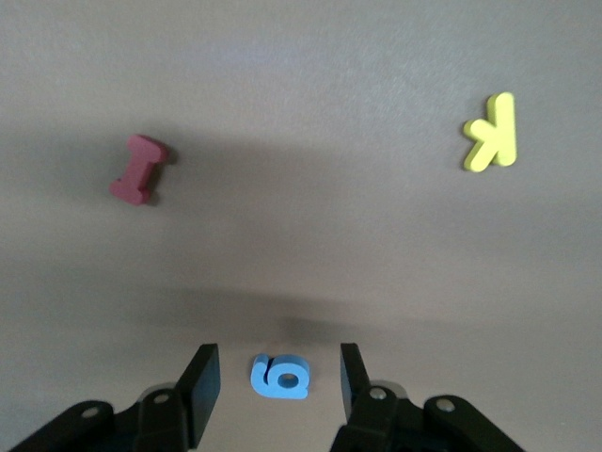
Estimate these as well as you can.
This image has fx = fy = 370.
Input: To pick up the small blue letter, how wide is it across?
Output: approx. 3.2 centimeters
